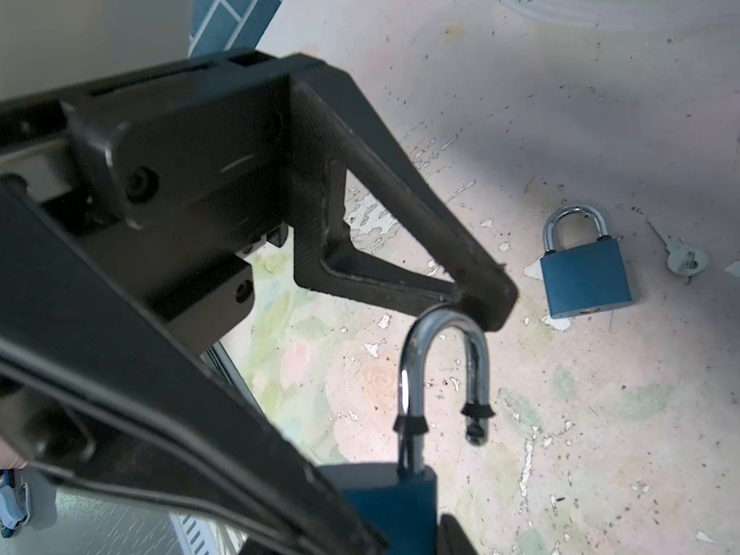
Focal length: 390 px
In a horizontally flipped print of this photo, which half, left or right, should you tell a friend to check for the silver shackle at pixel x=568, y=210? -> left
If this photo were placed immediately to the right of another photo, would the silver shackle be closer to the join than to this photo's outer edge? -> no
